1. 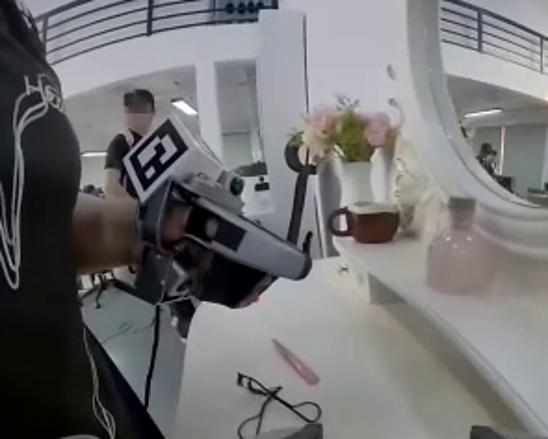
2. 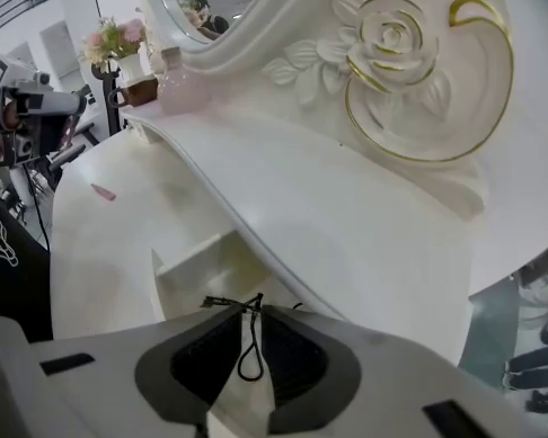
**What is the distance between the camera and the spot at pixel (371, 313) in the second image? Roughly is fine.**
roughly 76 mm

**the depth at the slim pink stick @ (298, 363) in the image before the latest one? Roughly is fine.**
roughly 327 mm

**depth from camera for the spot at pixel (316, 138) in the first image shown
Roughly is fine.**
roughly 563 mm

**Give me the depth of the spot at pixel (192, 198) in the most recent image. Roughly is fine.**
roughly 235 mm

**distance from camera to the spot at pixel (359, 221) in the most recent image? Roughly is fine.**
roughly 111 mm

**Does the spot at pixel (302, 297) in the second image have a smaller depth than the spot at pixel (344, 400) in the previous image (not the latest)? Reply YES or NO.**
YES

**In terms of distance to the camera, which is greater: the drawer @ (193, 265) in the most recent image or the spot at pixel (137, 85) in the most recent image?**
the spot at pixel (137, 85) in the most recent image

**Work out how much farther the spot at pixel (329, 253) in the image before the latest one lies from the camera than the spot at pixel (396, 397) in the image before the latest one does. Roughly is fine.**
roughly 1236 mm

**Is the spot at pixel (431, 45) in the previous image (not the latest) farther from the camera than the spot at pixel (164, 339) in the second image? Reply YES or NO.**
YES

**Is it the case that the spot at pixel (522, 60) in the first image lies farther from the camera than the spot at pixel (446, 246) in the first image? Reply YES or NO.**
YES

